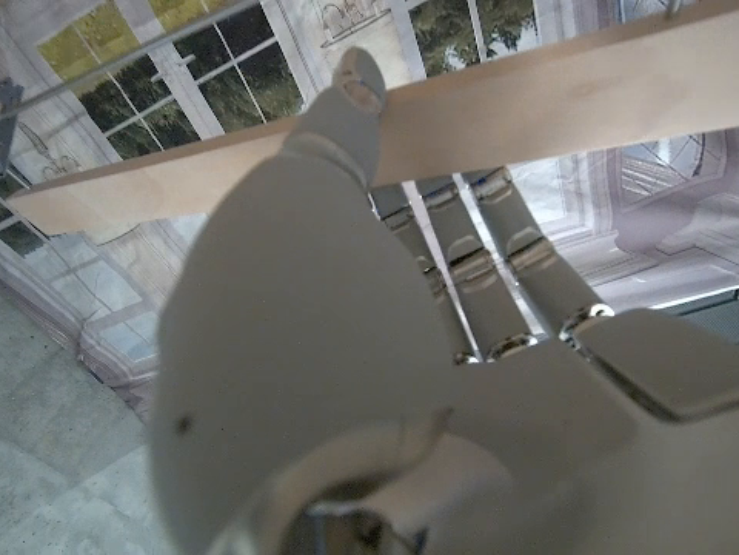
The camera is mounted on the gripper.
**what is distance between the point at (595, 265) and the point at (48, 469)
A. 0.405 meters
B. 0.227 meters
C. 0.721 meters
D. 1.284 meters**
D. 1.284 meters

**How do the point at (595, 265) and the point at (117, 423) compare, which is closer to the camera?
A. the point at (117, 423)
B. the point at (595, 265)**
B. the point at (595, 265)

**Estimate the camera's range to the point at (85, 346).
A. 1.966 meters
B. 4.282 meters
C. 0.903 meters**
C. 0.903 meters

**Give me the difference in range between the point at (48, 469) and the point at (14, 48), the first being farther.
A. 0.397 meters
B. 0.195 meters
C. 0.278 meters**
C. 0.278 meters

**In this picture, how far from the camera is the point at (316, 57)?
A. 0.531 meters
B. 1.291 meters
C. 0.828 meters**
A. 0.531 meters

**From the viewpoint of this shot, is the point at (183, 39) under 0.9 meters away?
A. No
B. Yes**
B. Yes

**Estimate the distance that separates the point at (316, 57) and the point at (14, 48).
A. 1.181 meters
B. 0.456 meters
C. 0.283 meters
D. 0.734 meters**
B. 0.456 meters

